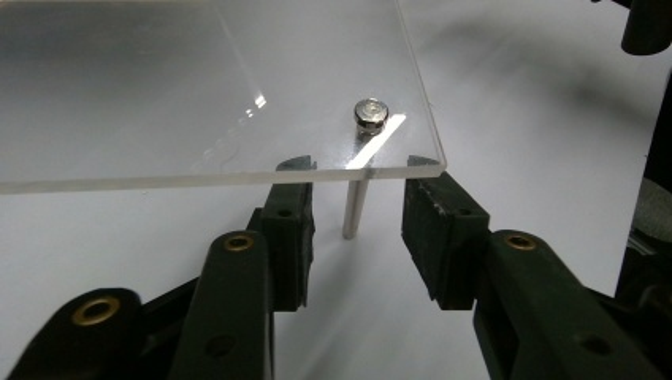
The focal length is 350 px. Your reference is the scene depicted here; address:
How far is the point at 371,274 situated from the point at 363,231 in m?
0.018

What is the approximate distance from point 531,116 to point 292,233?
19.6 cm

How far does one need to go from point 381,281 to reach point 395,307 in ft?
0.036

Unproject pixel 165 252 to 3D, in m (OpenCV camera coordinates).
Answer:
(-0.060, 0.022, 0.120)

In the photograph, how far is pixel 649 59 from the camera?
11.54 inches

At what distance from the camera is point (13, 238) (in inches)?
4.39

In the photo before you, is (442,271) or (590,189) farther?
(590,189)

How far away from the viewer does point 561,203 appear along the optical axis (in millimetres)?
177

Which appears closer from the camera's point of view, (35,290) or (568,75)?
(35,290)

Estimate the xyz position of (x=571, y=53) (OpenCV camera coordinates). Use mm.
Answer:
(186, -109, 270)

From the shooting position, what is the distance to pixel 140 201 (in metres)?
0.127

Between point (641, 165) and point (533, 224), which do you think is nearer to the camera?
point (533, 224)

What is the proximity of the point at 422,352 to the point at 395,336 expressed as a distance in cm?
1.1

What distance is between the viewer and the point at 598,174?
0.196 m

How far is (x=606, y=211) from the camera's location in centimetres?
18.1

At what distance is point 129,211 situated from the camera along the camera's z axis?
0.409ft

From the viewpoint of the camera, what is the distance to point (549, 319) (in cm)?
5.3

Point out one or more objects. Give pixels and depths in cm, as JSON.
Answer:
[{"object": "thin metal leg", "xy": [354, 208], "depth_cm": 12.7}]
